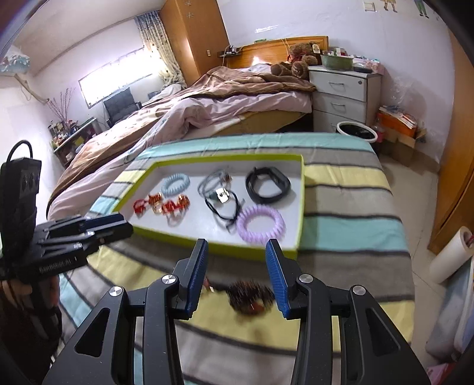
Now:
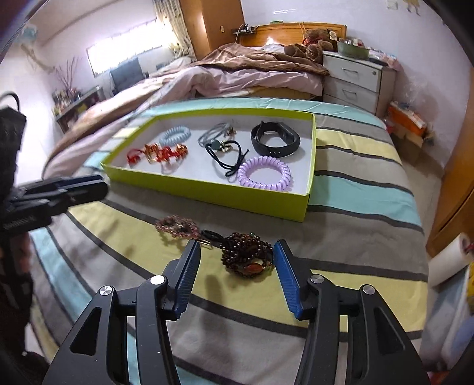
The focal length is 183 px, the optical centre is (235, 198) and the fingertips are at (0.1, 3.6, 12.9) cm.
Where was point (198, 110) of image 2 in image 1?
[195, 157]
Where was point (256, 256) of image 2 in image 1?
[257, 297]
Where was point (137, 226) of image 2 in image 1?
[153, 276]
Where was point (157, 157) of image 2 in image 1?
[162, 210]
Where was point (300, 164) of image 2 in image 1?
[291, 209]
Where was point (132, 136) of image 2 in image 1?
[136, 183]
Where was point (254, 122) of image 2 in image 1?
[247, 167]
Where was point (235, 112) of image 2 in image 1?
[230, 159]
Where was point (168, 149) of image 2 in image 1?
[171, 202]
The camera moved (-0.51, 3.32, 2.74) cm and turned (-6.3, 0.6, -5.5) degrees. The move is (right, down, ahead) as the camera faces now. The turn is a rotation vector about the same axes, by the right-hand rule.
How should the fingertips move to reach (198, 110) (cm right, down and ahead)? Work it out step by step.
Same point in image 1: (195, 157)
Lens distortion: too large to triangulate
Depth ≈ 27.1 cm
Right of the camera ≈ -6.0 cm
Down from the camera ≈ -14.4 cm
Offset = (right, down, depth) - fingertips = (-6.0, -14.4, 27.1) - (0.1, 3.6, 12.9) = (-6.1, -18.0, 14.2) cm
If I closed now, would that point be between the fingertips? no
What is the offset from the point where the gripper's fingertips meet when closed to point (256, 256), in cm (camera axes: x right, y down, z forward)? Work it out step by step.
Same point in image 1: (257, 297)
Lens distortion: too large to triangulate
Depth ≈ 12.5 cm
Right of the camera ≈ 1.5 cm
Down from the camera ≈ 4.1 cm
Offset = (right, down, depth) - fingertips = (1.5, 4.1, 12.5) - (0.1, 3.6, 12.9) = (1.4, 0.5, -0.4) cm
If I closed now, would that point be between the fingertips? yes
